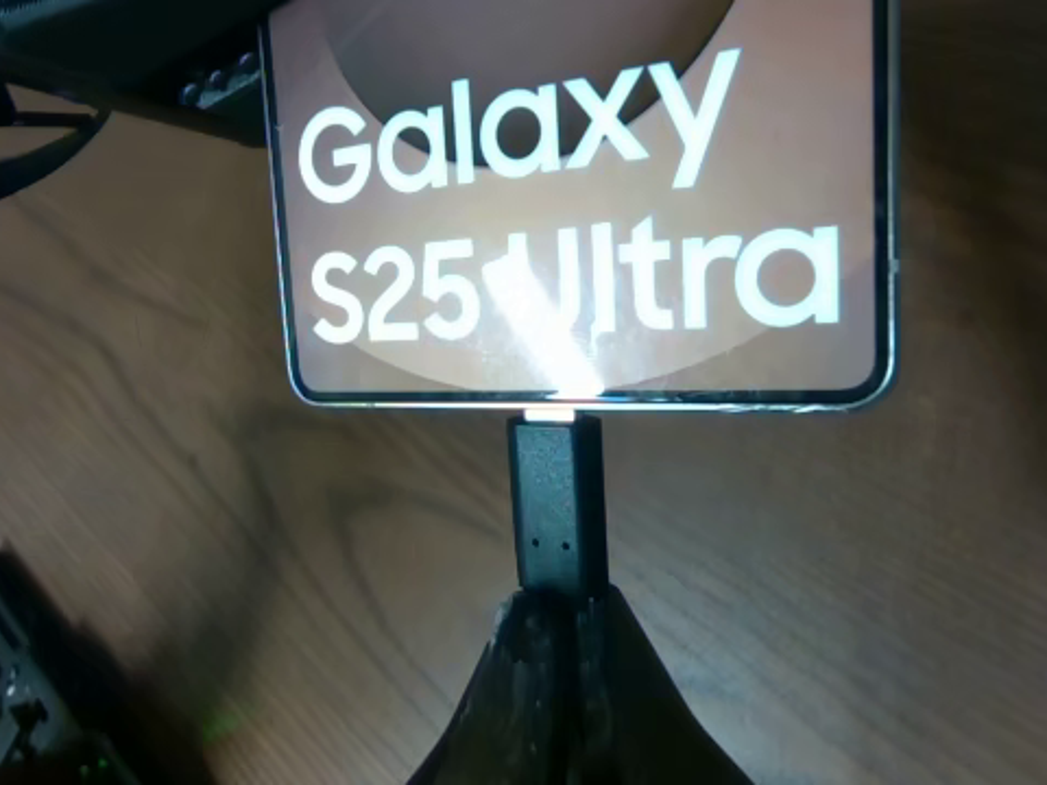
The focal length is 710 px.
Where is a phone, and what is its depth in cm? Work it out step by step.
Location: (583, 177)
Edges: (275, 204), (893, 204)
Apparent span = 893 - 275 = 618 px
Actual span ~ 7.5 cm
Distance = focal length * actual span / apparent span = 710 * 7.5 / 618 = 8.6 cm
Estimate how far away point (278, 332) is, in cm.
41.5
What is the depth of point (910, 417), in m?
0.259
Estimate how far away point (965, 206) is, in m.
0.268
